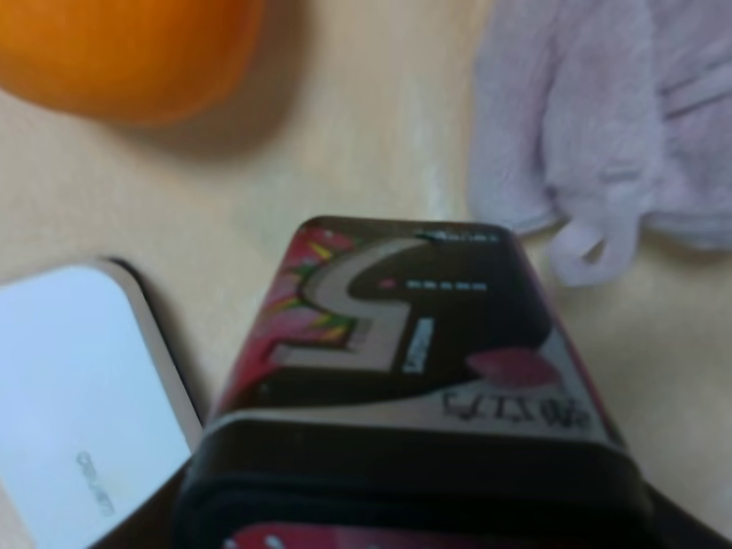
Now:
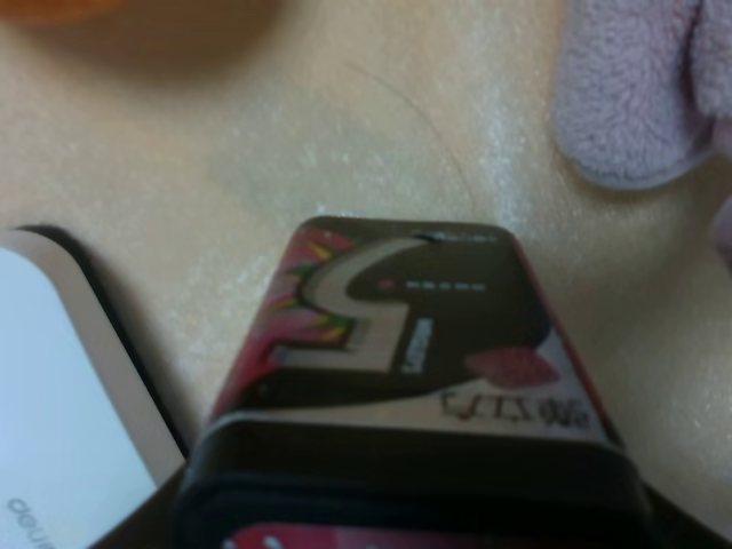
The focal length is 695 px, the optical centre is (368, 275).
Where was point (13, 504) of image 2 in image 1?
[80, 458]
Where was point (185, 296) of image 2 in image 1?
[210, 311]
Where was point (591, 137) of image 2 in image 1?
[488, 200]
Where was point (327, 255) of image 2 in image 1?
moved
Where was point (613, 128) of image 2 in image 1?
[500, 194]
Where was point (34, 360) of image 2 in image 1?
[107, 350]
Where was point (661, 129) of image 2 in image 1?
[530, 196]
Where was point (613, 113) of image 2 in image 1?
[500, 185]
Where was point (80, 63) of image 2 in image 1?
[148, 145]
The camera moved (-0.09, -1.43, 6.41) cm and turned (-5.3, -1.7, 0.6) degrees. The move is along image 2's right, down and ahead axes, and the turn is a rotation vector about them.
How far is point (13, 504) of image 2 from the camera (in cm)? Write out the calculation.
In image 1: (80, 458)
Lens distortion: small
With the camera's turn undone = (80, 458) rotated by (5.3, 1.7, -0.6) degrees = (111, 392)
Shift in y = 392 - 504 = -112 px
Pixels from centre = 392 - 275 = 117 px
Depth = (focal length × move down - pixels from centre × move ahead) / shift = (695 × (-1.43) - 117 × 6.41) / (-112) = (-993.85 - 749.97) / (-112) = -1743.82 / (-112) = 15.6 cm
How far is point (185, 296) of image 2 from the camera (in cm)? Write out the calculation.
In image 1: (210, 311)
Lens distortion: small
With the camera's turn undone = (210, 311) rotated by (5.3, 1.7, -0.6) degrees = (232, 248)
Shift in y = 248 - 296 = -48 px
Pixels from centre = 248 - 275 = -27 px
Depth = (focal length × move down - pixels from centre × move ahead) / shift = (695 × (-1.43) - (-27) × 6.41) / (-48) = (-993.85 - (-173.07)) / (-48) = -820.78 / (-48) = 17.1 cm
